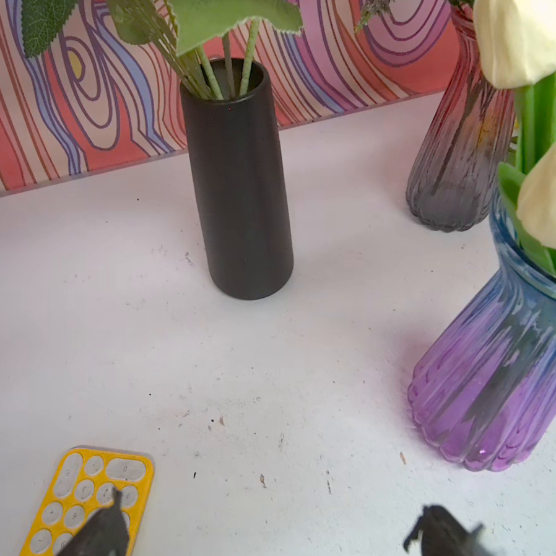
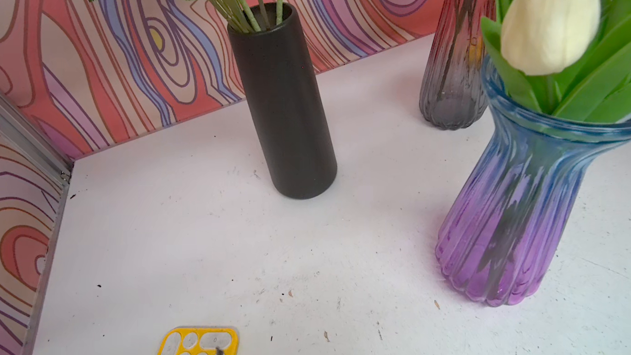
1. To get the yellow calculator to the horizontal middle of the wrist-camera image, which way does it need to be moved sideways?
right
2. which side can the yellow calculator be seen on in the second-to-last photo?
left
